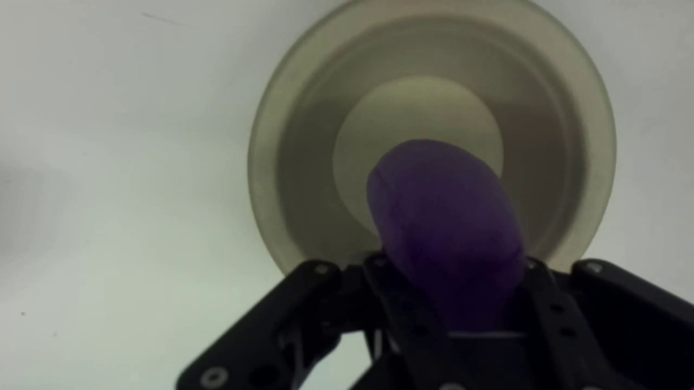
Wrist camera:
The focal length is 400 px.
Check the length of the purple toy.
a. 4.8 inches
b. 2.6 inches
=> b
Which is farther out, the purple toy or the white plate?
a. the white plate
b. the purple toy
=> a
